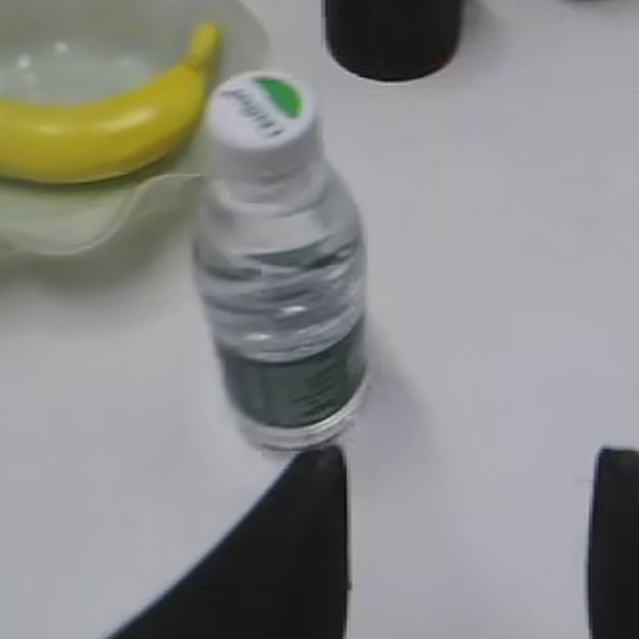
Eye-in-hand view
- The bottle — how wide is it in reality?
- 5.6 cm
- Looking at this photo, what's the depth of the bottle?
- 28.9 cm
